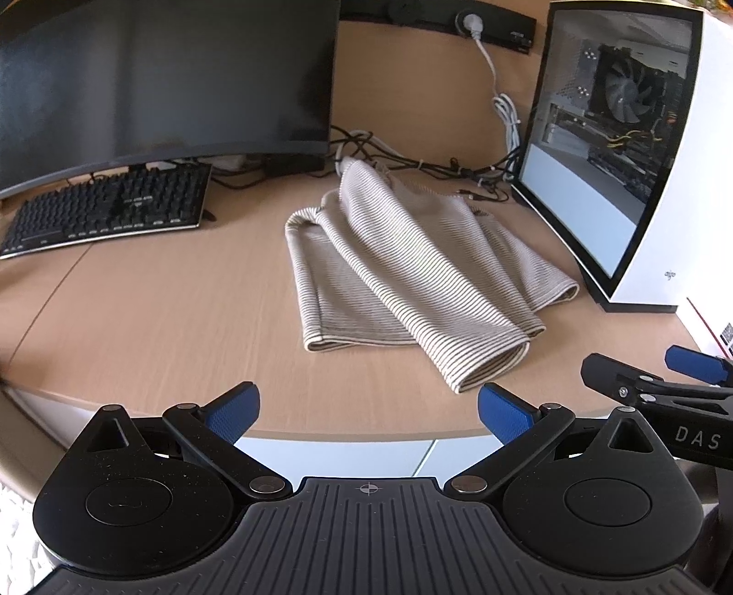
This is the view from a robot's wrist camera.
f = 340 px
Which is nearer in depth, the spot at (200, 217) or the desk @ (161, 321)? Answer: The desk @ (161, 321)
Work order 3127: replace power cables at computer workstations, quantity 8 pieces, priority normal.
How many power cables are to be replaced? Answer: The work order calls for 8 power cables to be replaced.
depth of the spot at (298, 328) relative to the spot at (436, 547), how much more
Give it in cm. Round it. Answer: 27 cm
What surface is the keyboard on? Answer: a light wooden desk
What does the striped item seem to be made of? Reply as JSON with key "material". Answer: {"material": "fabric"}
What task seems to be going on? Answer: The gripper seems to be about to handle or fold a striped garment.
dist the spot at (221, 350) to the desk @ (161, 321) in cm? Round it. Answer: 8 cm
